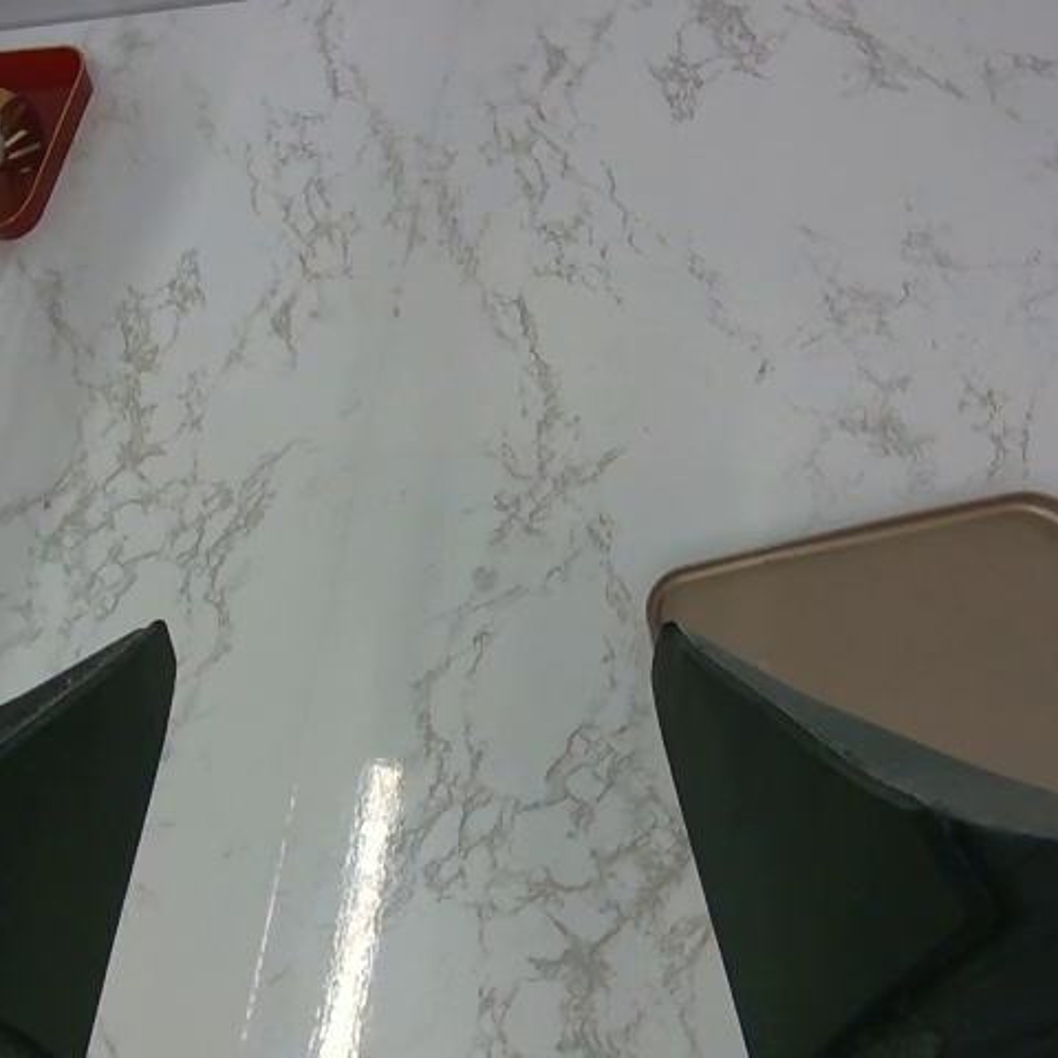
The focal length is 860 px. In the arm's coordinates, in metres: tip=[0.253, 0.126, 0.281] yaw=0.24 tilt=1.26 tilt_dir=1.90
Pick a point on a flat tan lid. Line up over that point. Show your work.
Flat tan lid: at (909, 629)
Spot straight below the gripper: (585, 786)
Offset right in the image ~ 0.144 m
Offset up in the image ~ 0.059 m
Image right, in the arm's axes = (cos(yaw), sin(yaw)) = (cos(0.24), sin(0.24)) = (0.971, 0.238)
Image up, in the arm's axes = (-sin(yaw), cos(yaw)) = (-0.238, 0.971)
Move = offset right * image right + offset up * image up = 0.144 * (0.971, 0.238) + 0.059 * (-0.238, 0.971) = (0.126, 0.092) m
New position = tip + move = (0.253, 0.126) + (0.126, 0.092) = (0.379, 0.218) m
Distance to move = sqrt(0.126**2 + 0.092**2) = 0.156 m
Lined up before moving (within 0.02 m)? 0.156 >= 0.02, so no
